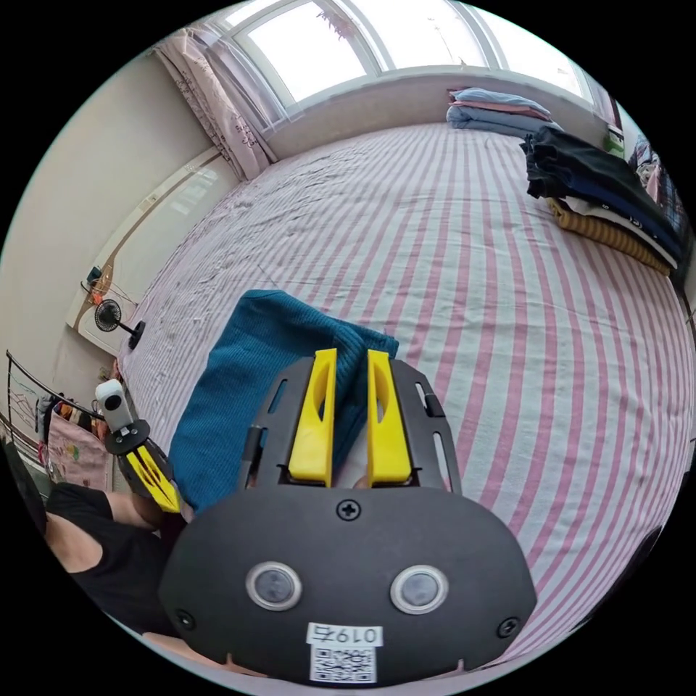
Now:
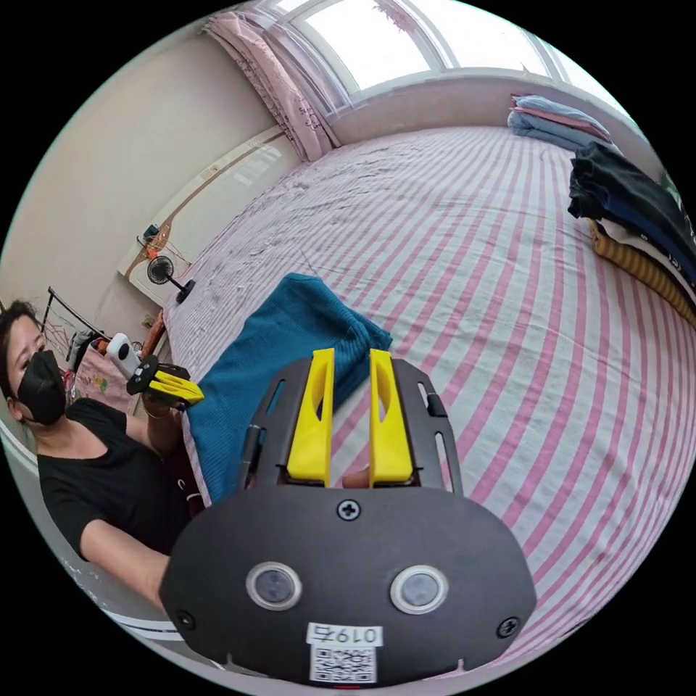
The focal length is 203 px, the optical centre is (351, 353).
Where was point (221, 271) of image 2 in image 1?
[171, 306]
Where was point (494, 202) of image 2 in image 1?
[455, 193]
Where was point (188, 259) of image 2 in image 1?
[134, 300]
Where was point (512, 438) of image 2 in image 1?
[547, 411]
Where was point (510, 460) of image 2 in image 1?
[550, 430]
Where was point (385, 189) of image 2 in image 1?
[339, 194]
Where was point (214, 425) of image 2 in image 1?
[210, 488]
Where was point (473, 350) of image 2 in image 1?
[484, 338]
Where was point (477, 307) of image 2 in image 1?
[476, 295]
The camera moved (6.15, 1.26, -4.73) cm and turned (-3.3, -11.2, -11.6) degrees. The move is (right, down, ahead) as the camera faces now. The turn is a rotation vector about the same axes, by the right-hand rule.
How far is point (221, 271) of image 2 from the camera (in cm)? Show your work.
In image 1: (171, 306)
Lens distortion: too large to triangulate
Depth ≈ 102.2 cm
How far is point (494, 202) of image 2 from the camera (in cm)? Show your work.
In image 1: (455, 193)
Lens distortion: too large to triangulate
Depth ≈ 35.0 cm
